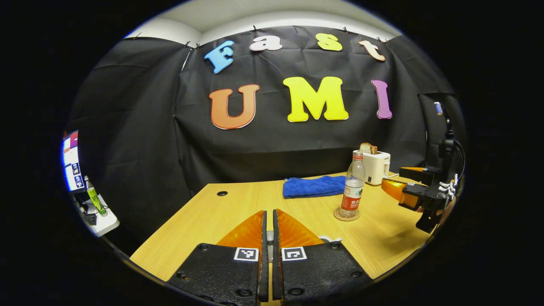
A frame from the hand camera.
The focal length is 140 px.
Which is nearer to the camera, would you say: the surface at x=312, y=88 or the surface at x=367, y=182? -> That's the surface at x=367, y=182.
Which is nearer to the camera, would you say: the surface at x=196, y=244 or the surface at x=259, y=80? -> That's the surface at x=196, y=244.
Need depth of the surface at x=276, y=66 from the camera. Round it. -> Its depth is about 64 centimeters.
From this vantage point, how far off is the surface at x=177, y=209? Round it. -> Depth: 64 centimeters.
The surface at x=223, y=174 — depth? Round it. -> 74 centimeters, roughly.
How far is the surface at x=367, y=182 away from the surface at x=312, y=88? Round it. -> Just about 62 centimeters.
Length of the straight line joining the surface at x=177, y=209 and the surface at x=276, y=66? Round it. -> Best guess: 115 centimeters.
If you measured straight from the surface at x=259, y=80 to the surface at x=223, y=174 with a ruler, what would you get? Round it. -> Around 66 centimeters.
